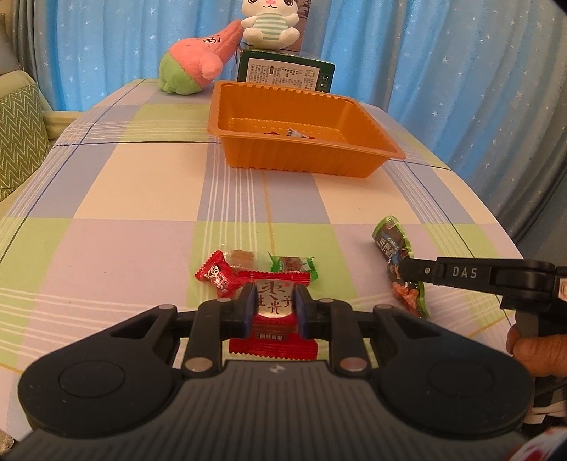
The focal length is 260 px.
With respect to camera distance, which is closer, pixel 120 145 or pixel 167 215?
pixel 167 215

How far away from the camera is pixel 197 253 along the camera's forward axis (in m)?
0.234

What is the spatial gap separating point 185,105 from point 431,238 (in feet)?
1.671

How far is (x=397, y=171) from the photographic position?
0.437 m

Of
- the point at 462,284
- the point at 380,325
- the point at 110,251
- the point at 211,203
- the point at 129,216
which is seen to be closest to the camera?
the point at 380,325

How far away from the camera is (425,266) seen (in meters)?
0.175

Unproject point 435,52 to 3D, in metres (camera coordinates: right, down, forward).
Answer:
(0.561, -0.605, 0.658)

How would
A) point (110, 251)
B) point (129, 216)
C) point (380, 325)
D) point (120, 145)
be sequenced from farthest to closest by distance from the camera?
point (120, 145) > point (129, 216) > point (110, 251) > point (380, 325)

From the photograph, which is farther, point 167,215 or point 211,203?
point 211,203

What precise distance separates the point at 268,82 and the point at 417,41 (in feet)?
2.000

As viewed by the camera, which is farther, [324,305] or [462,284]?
[462,284]

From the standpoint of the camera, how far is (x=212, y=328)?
0.078 metres

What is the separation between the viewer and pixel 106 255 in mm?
209

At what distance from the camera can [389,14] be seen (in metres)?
0.577

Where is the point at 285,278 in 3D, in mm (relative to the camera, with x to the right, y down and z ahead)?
(5, 32, 152)

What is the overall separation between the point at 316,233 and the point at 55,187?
0.340 meters

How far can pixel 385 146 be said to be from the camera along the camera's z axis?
1.219ft

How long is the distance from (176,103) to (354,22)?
662 mm

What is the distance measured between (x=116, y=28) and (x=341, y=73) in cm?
90.6

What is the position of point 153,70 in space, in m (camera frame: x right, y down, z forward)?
(-0.462, -0.580, 0.796)

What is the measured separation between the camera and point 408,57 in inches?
27.14

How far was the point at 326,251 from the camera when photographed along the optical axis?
0.266 metres

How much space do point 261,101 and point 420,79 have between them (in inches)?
27.75
